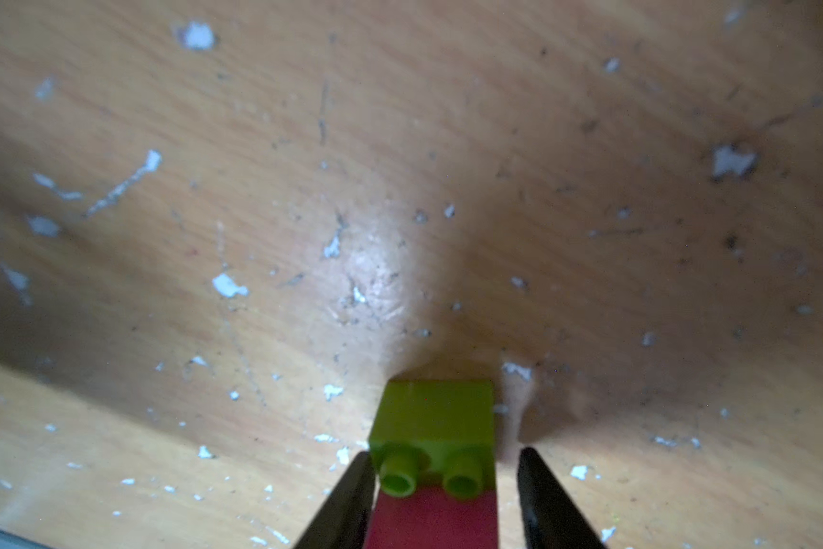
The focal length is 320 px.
In the eye-in-hand camera, the up/down gap between the gripper's aim and the green lego brick located at (x=433, y=431) is 2.4 cm up.
To line the gripper up with the green lego brick located at (x=433, y=431), it needs to move 0.1 cm left.
The left-right offset of the pink lego brick located at (x=430, y=532) with respect to the end effector is 0.2 cm left.
